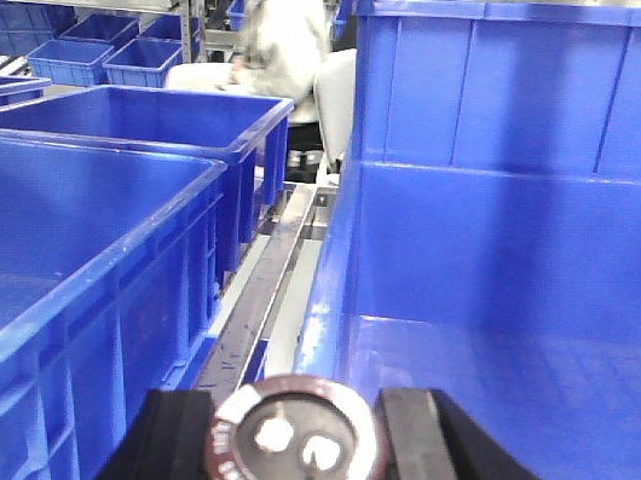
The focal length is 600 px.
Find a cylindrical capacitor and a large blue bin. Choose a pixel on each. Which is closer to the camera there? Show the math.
Cylindrical capacitor: at (295, 447), depth ≈ 9.2 cm
Large blue bin: at (214, 126), depth ≈ 98.1 cm
Compare the depths: 9.2 < 98.1
Answer: cylindrical capacitor
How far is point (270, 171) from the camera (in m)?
0.913
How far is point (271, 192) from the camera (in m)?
0.939
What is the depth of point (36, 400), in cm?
28.2
